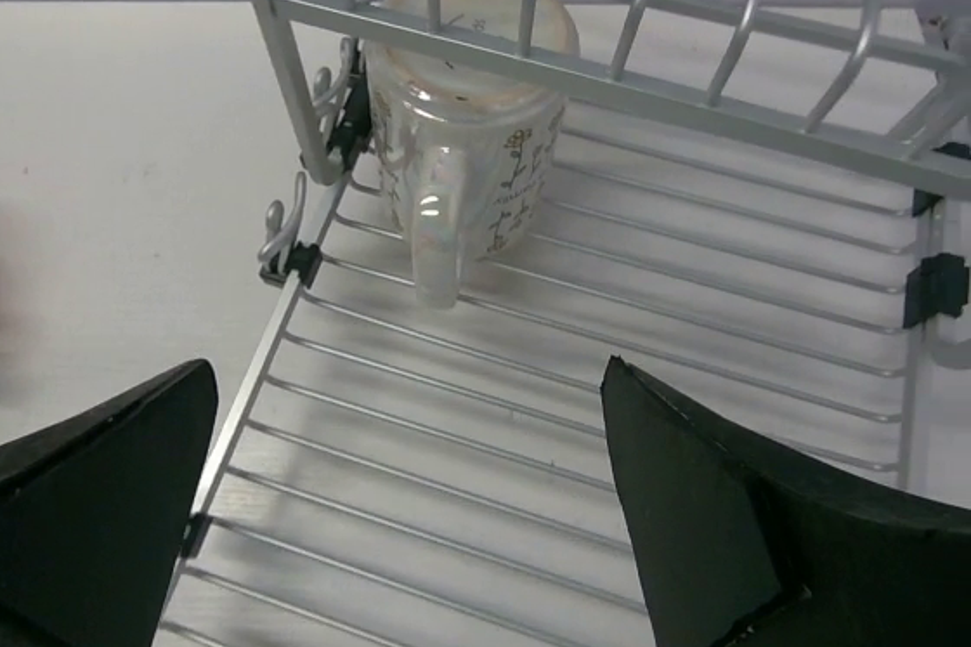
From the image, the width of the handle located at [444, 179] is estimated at 20 mm.
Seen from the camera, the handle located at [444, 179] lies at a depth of 271 mm.
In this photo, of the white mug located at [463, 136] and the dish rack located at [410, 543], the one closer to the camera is the white mug.
